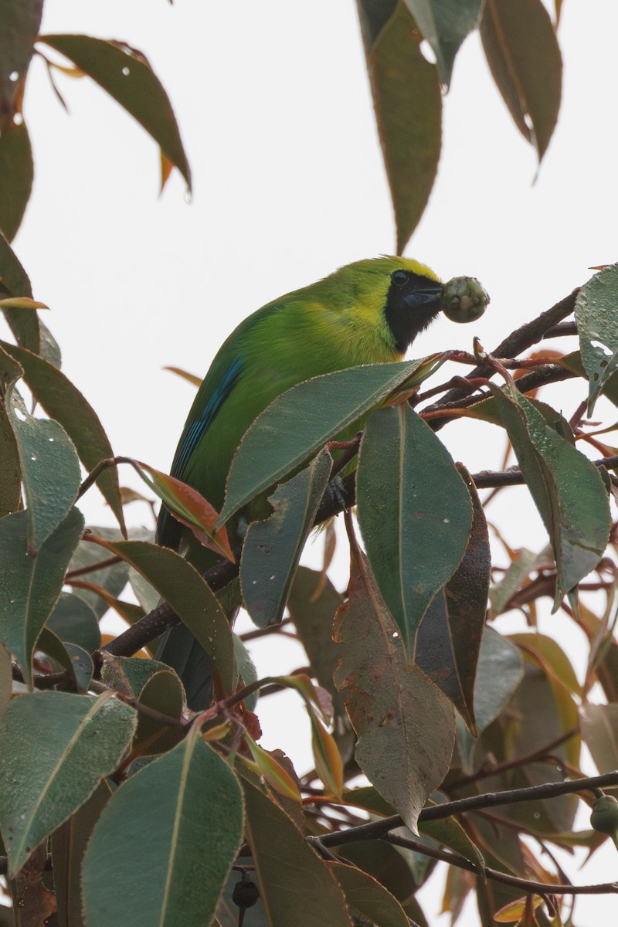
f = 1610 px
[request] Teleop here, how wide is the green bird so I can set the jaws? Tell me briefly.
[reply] Looks like 5.3 cm.
